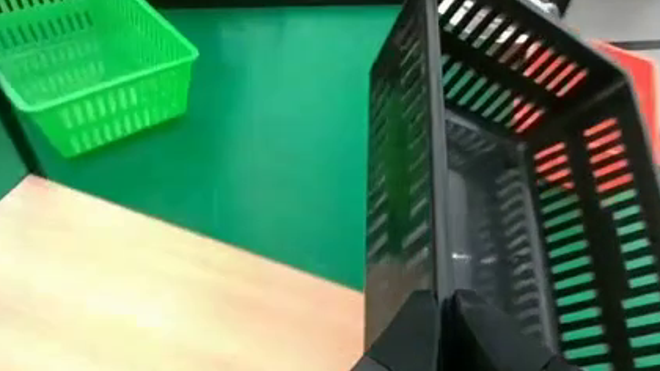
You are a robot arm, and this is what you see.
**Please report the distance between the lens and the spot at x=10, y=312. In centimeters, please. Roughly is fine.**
around 23 cm

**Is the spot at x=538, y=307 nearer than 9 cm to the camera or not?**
no

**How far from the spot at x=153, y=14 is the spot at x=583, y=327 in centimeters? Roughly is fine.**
around 34 cm

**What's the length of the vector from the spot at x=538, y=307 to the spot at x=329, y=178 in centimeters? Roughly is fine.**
around 20 cm

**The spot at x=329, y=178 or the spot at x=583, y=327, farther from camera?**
the spot at x=329, y=178

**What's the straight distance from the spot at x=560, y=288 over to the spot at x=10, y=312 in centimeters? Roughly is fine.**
around 23 cm

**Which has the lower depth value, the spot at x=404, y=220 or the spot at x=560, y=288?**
the spot at x=404, y=220

